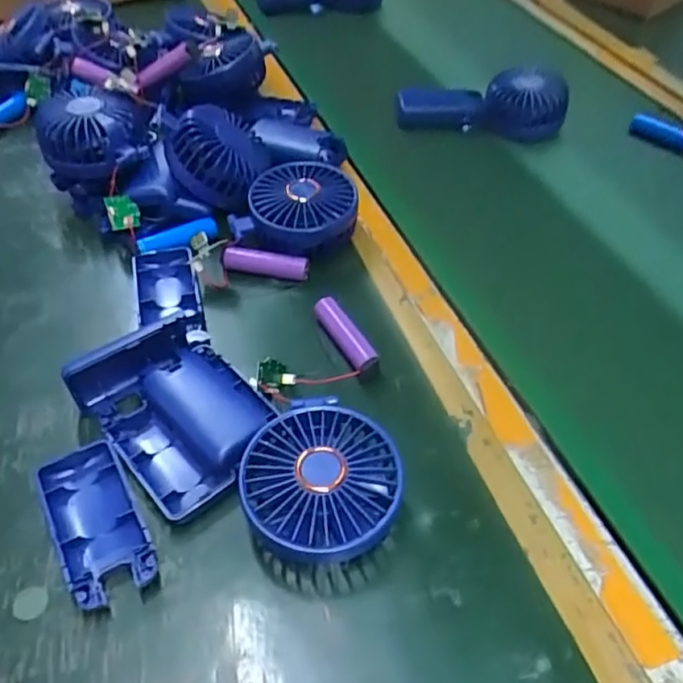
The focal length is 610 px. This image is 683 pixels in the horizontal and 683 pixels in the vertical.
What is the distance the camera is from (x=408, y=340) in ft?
1.466

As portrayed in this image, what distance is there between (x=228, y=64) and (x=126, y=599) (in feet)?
1.643

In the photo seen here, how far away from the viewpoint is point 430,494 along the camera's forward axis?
0.363 metres

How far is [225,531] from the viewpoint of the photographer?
0.346 m

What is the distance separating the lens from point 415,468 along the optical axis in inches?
14.80

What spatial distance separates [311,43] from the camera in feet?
2.828

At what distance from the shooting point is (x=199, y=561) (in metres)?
0.336

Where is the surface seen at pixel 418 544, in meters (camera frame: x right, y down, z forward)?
(0.043, 0.114, 0.344)

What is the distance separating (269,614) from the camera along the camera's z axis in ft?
1.051

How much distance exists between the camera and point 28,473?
1.202 ft

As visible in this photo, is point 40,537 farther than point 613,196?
No

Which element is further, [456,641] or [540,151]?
[540,151]

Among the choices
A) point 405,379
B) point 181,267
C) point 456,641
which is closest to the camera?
point 456,641

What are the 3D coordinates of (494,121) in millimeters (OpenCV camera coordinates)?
(165, -238, 665)

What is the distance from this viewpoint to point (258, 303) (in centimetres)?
48.3

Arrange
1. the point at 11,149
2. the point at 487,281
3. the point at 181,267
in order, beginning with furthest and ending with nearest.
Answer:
the point at 487,281, the point at 11,149, the point at 181,267

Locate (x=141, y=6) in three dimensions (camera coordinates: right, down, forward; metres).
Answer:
(-0.276, -0.462, 0.847)

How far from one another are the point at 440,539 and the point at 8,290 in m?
0.361

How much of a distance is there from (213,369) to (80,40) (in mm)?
436

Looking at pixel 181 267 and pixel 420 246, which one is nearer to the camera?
pixel 181 267

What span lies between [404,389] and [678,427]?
0.522 m

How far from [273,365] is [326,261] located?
0.436 feet
